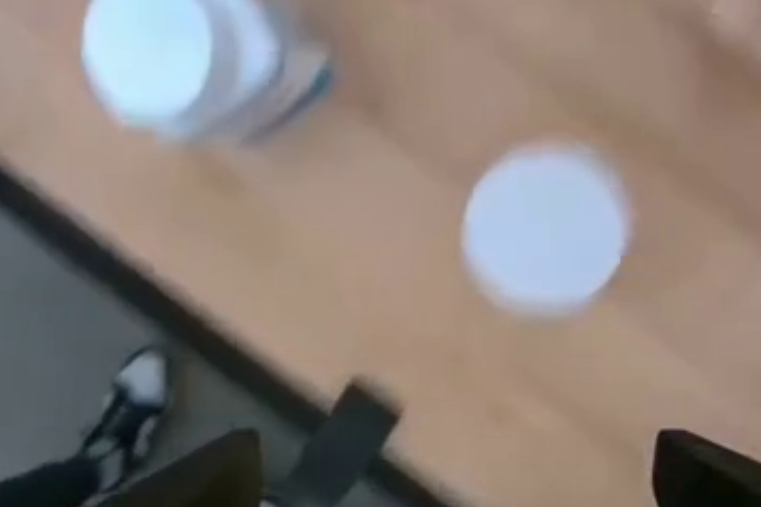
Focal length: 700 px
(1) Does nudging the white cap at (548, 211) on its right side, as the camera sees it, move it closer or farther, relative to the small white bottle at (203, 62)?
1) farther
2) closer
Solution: 2) closer
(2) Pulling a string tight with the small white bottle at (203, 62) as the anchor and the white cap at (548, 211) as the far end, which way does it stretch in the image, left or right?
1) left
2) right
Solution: 2) right
